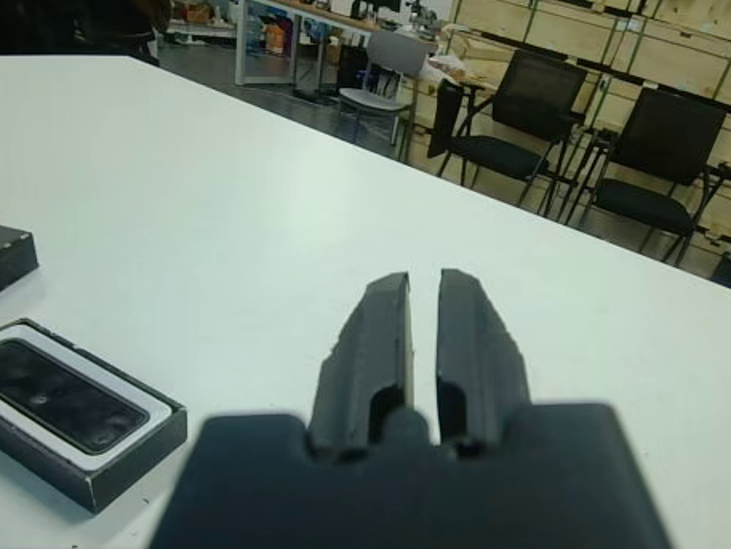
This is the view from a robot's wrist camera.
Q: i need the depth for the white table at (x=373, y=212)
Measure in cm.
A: 52.5cm.
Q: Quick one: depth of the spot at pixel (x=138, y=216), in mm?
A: 420mm.
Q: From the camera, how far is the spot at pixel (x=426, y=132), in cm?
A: 281.7cm.
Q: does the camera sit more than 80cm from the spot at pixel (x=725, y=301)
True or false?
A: False.
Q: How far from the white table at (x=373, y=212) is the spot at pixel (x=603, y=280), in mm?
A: 260mm.
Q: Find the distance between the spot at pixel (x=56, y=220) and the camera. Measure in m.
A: 0.394m.
